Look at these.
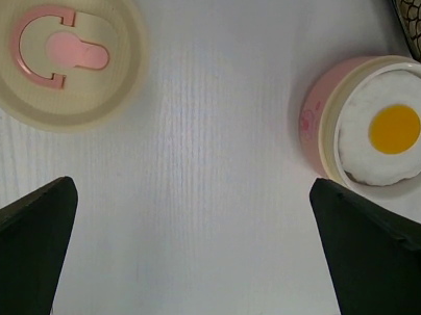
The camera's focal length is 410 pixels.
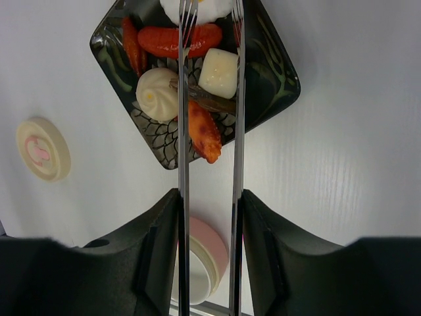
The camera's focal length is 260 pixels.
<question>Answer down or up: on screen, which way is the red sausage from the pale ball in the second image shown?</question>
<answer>Up.</answer>
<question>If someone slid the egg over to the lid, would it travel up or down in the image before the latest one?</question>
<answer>Up.</answer>
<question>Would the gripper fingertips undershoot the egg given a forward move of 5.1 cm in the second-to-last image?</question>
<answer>Yep.</answer>
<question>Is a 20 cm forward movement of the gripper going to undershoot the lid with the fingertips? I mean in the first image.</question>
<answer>Nope.</answer>
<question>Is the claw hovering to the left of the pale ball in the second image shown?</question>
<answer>Nope.</answer>
